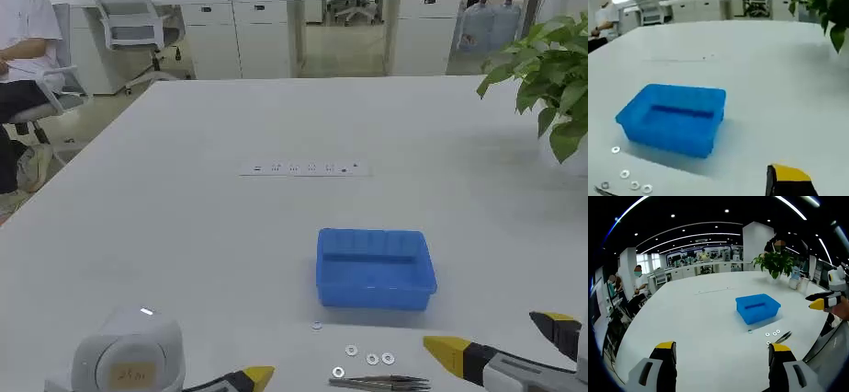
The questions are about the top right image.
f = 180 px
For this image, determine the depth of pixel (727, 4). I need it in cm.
275.1

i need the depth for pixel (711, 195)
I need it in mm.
228

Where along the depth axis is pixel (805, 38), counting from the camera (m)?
0.739

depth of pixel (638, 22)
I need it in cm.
275.5

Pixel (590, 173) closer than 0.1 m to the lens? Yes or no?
No.

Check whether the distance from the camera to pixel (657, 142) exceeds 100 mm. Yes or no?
Yes.

